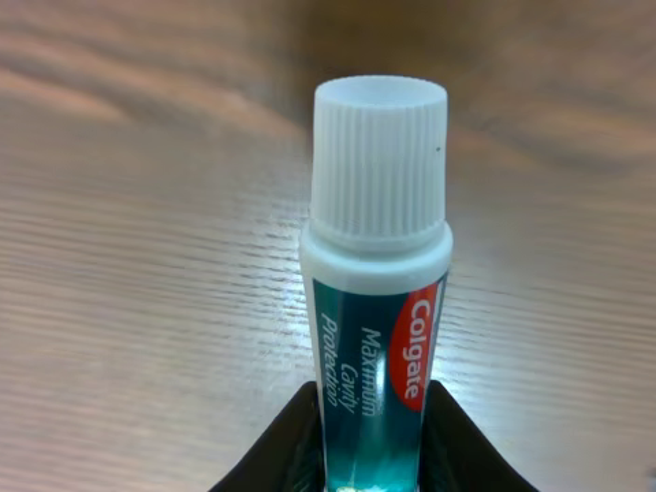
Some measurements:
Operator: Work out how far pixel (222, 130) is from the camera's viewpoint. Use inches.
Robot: 5.9
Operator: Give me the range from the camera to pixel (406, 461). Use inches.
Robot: 3.0
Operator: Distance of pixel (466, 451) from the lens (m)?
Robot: 0.062
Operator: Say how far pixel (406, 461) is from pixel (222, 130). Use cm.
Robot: 11.7
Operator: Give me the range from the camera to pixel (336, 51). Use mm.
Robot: 138
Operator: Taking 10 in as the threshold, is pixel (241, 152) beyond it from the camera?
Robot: No
